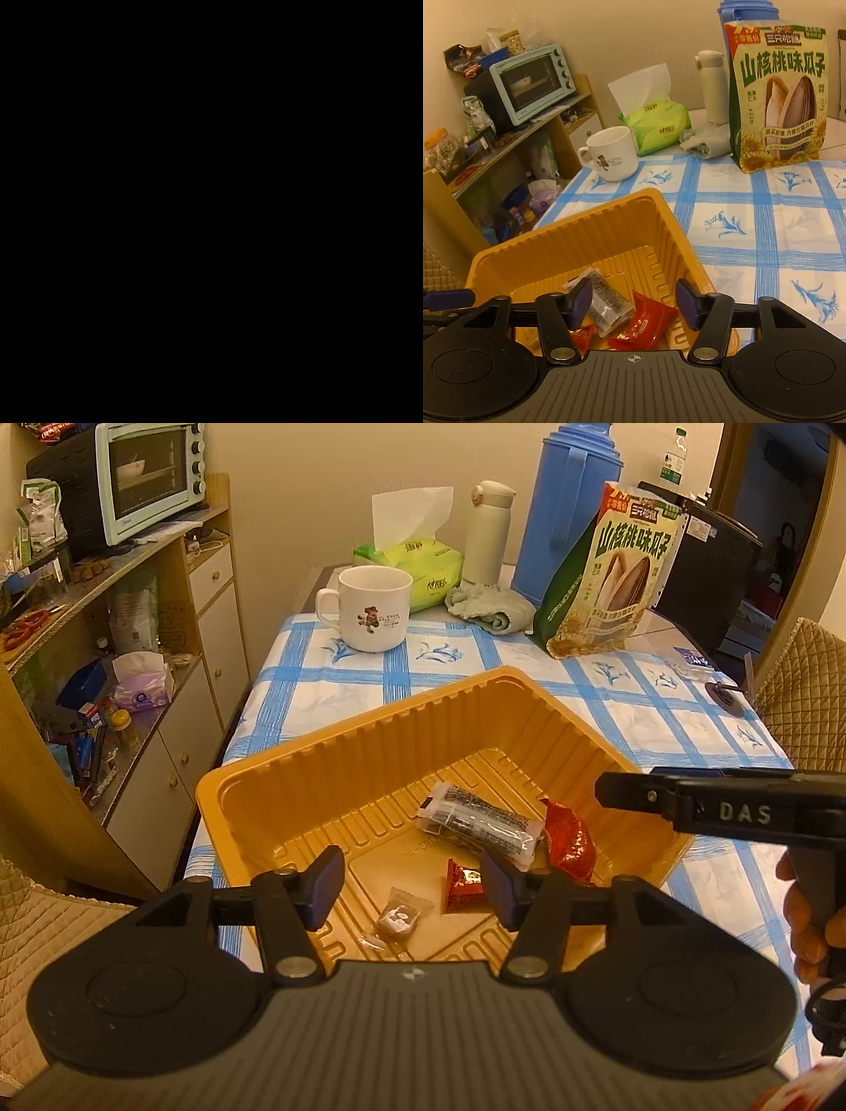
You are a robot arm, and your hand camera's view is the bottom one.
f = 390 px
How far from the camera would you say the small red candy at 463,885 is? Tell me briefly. Looks like 241 mm.
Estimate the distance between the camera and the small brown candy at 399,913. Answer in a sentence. Its depth is about 233 mm.
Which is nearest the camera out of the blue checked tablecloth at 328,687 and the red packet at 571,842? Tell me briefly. The red packet, it seems.
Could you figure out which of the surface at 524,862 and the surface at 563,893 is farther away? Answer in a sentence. The surface at 524,862 sits farther back.
